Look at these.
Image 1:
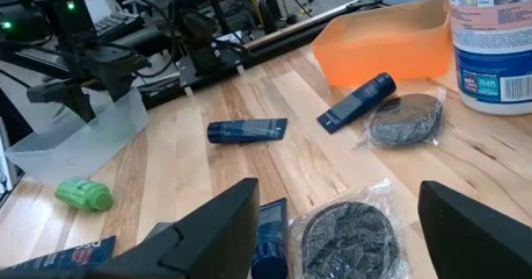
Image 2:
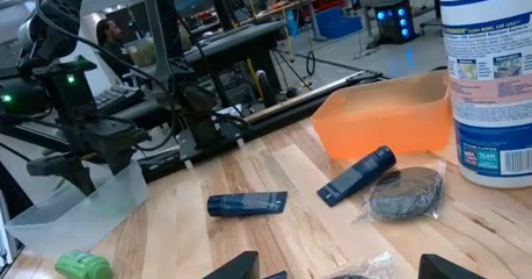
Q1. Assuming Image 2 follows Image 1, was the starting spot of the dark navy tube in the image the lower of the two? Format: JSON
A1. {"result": "no"}

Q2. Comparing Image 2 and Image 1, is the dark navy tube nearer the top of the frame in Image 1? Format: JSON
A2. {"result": "yes"}

